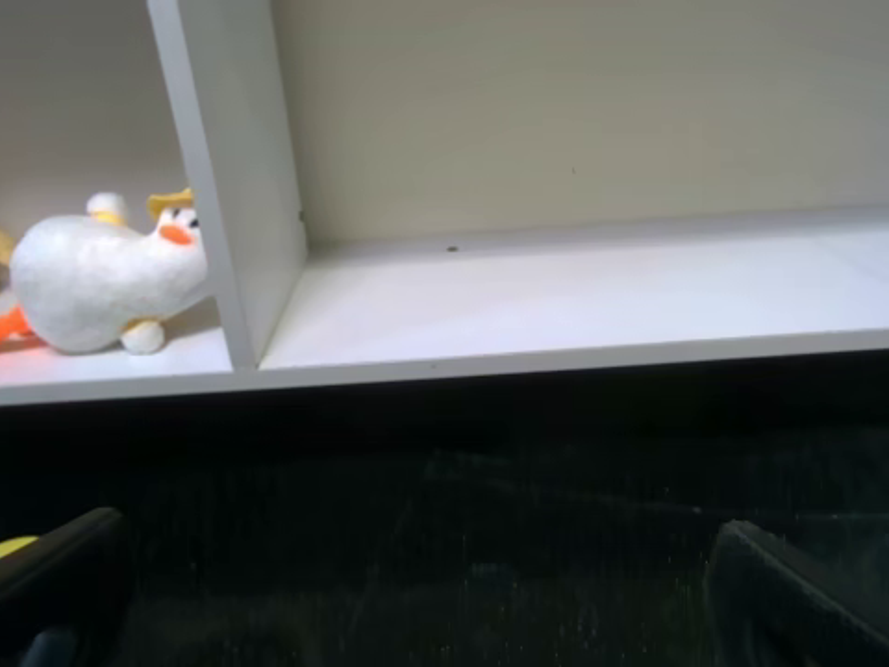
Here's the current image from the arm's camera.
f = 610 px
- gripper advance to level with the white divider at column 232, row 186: 0.22 metres
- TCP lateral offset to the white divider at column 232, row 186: left 0.10 metres
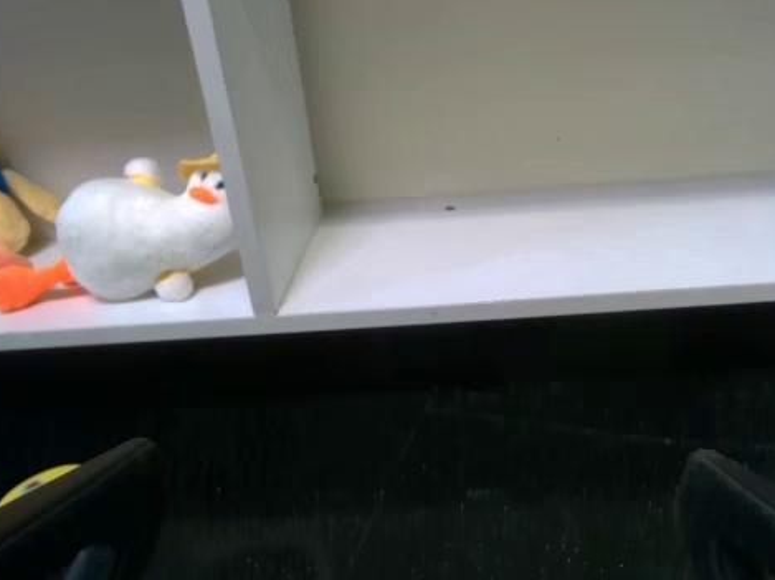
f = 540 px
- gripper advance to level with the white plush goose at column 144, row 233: 0.22 metres
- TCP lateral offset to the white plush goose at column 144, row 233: left 0.17 metres
